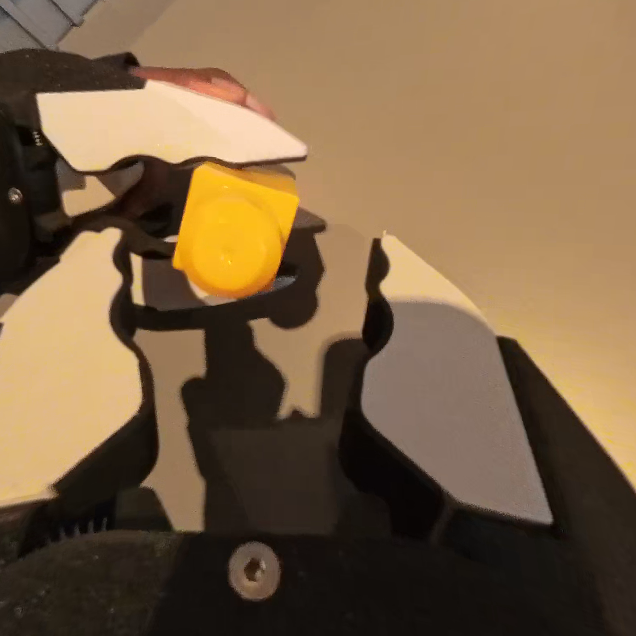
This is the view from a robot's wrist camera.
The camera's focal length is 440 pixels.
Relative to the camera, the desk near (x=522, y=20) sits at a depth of 9 in.
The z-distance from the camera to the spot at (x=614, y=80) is 8 in.
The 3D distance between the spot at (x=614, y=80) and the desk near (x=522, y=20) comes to 2 in.
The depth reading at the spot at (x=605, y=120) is 8 in.
